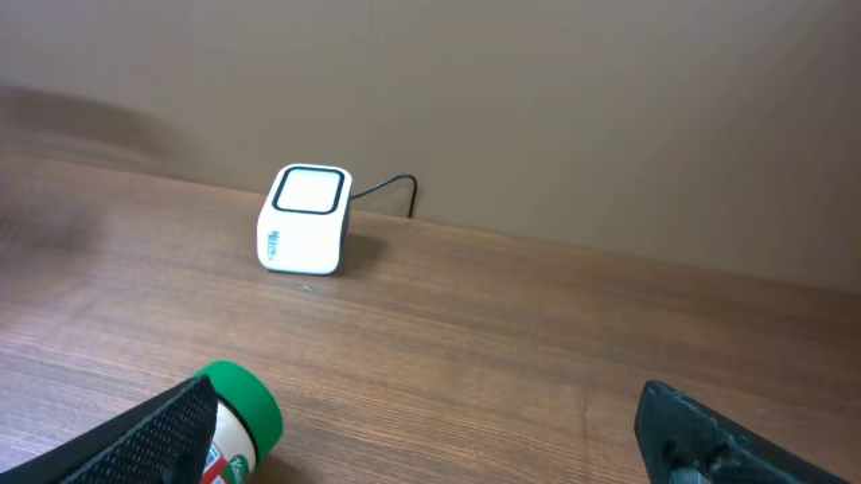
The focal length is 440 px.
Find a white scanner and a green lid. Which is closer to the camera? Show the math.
White scanner: pixel (303, 221), depth ≈ 46.5 cm
Green lid: pixel (240, 389), depth ≈ 24.6 cm
Comparison: 24.6 < 46.5
Closer to the camera: green lid
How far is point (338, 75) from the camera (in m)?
0.577
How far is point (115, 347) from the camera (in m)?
0.351
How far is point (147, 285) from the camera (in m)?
0.431
